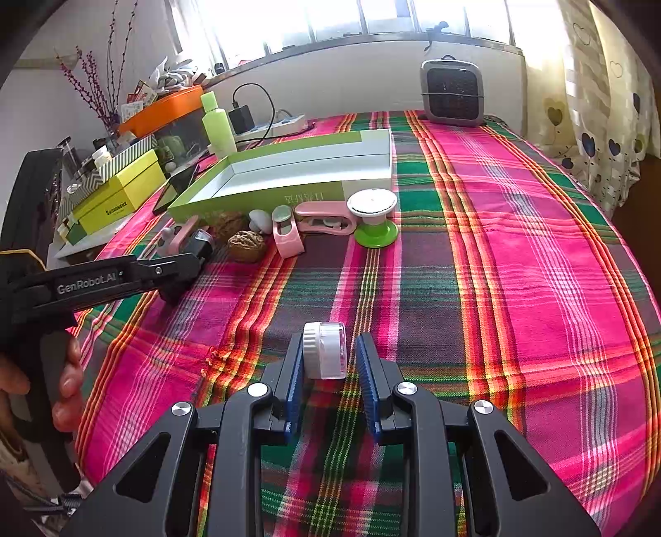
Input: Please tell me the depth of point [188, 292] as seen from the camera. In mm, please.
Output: 190 millimeters
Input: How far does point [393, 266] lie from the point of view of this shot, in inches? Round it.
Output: 6 inches
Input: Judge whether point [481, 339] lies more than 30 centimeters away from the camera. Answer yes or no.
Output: No
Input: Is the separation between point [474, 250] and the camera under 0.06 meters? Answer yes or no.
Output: No
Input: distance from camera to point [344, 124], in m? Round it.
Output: 0.46 meters
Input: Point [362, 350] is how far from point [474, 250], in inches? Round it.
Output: 5 inches
